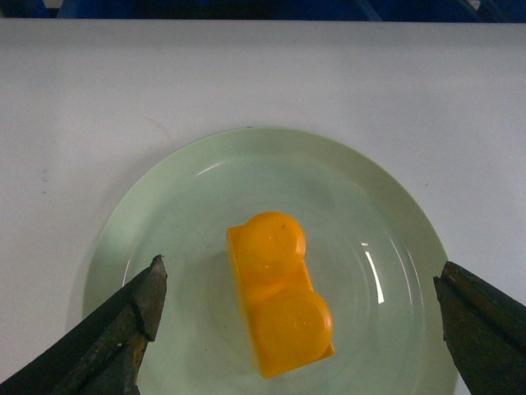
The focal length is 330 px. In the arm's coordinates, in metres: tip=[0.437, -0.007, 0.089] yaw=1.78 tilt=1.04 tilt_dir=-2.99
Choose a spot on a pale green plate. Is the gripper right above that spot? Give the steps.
Pale green plate: at (164, 205)
Going straight down, the gripper lands at: (289, 298)
Offset right in the picture ≈ -0.061 m
Offset up in the picture ≈ 0.061 m
Picture right, in the arm's axes = (cos(yaw), sin(yaw)) = (cos(1.78), sin(1.78)) = (-0.208, 0.978)
Picture up, in the arm's axes = (-sin(yaw), cos(yaw)) = (-0.978, -0.208)
Move = offset right · picture right + offset up · picture up = -0.061 · (-0.208, 0.978) + 0.061 · (-0.978, -0.208) = (-0.047, -0.072) m
Goal = tip + move = (0.437, -0.007) + (-0.047, -0.072) = (0.390, -0.079) m
Distance to move = √((-0.047)² + (-0.072)²) = 0.086 m
Lined up (within 0.02 m)? 0.086 ≥ 0.02, so no
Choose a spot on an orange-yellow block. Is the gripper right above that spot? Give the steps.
Orange-yellow block: at (279, 292)
Going straight down, the gripper lands at: (289, 298)
Offset right in the picture ≈ -0.002 m
Offset up in the picture ≈ 0.004 m
Picture right, in the arm's axes = (cos(yaw), sin(yaw)) = (cos(1.78), sin(1.78)) = (-0.208, 0.978)
Picture up, in the arm's axes = (-sin(yaw), cos(yaw)) = (-0.978, -0.208)
Move = offset right · picture right + offset up · picture up = -0.002 · (-0.208, 0.978) + 0.004 · (-0.978, -0.208) = (-0.003, -0.003) m
Goal = tip + move = (0.437, -0.007) + (-0.003, -0.003) = (0.434, -0.010) m
Distance to move = √((-0.003)² + (-0.003)²) = 0.004 m
Lined up (within 0.02 m)? 0.004 < 0.02, so yes
